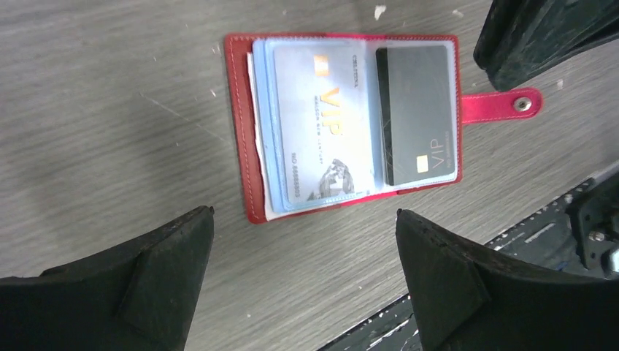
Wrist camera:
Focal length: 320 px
If one arm comes in from the left edge of the photo and another from the right, which arm is farther from the dark VIP card near <419, 118>, left or right? left
Measuring each object's horizontal distance from the right edge of the image, which is farther, the dark VIP card near <419, 118> or the whitish VIP card near <325, 124>? the whitish VIP card
